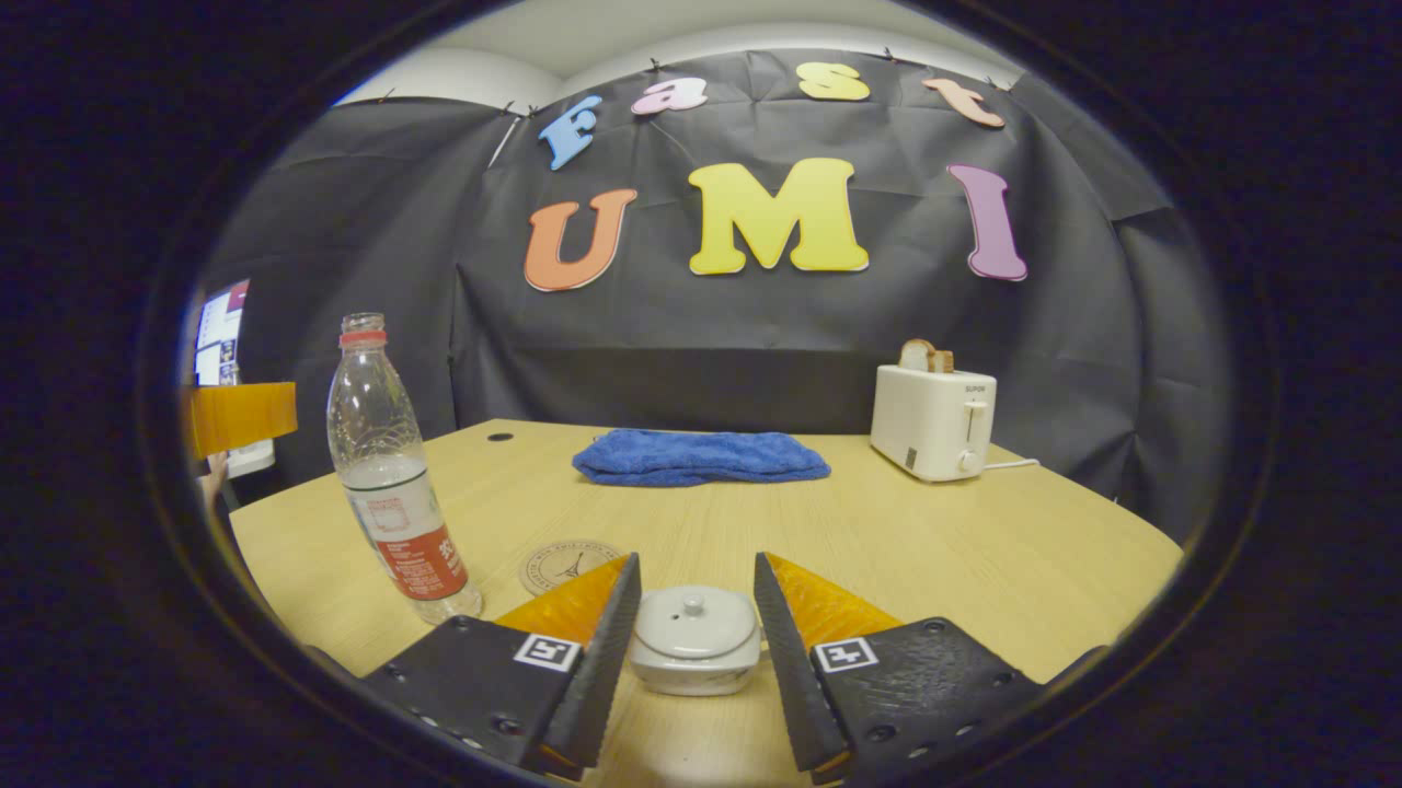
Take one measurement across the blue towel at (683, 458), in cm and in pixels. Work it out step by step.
Real size ≈ 33.8 cm
Opposite edges: (575, 456), (824, 462)
Apparent size = √((824 - 575)² + (462 - 456)²) = 249 px
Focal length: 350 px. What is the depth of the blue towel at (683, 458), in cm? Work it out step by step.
Depth = focal length × real size / apparent size = 350 × 33.8 / 249 = 47.5 cm
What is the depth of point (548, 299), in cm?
75.6
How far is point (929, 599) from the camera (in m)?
0.181
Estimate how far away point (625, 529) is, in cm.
31.8
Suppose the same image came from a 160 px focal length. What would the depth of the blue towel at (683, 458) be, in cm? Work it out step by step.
Depth = focal length × real size / apparent size = 160 × 33.8 / 249 = 21.7 cm
